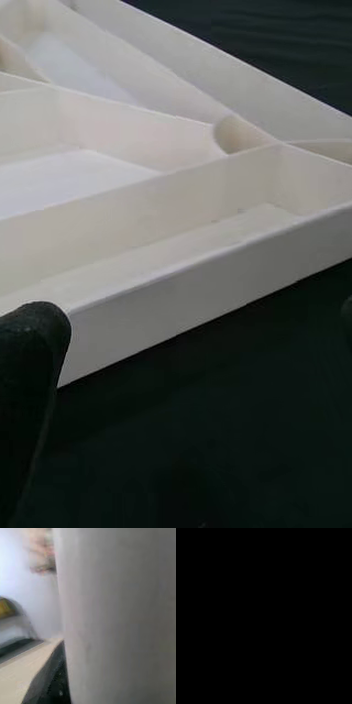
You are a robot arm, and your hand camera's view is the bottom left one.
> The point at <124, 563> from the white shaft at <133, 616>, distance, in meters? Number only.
0.014
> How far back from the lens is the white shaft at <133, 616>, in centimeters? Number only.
4.8
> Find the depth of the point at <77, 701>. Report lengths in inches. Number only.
2.3
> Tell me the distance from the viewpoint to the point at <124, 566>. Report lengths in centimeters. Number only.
4.4
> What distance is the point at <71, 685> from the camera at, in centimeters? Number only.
6.1
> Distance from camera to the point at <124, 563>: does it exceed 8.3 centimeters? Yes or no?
No.
